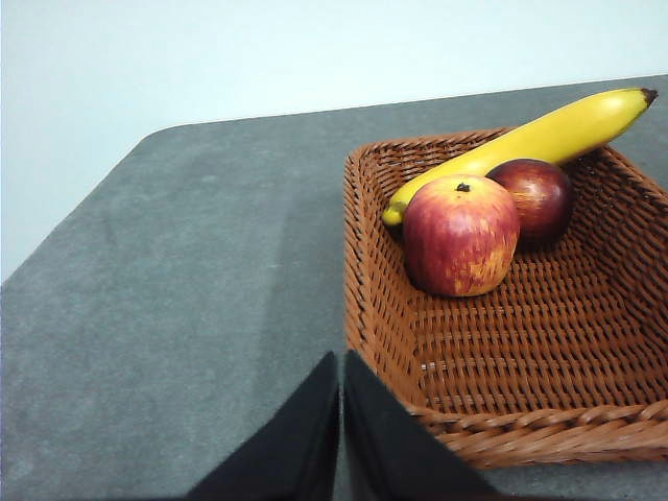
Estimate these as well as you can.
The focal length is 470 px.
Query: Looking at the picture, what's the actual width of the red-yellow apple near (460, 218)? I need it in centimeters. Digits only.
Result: 6.6
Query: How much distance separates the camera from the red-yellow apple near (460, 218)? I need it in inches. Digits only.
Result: 10.4
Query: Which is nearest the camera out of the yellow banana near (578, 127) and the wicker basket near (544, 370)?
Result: wicker basket
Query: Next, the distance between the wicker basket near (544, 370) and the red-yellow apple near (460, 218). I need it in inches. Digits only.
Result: 3.6
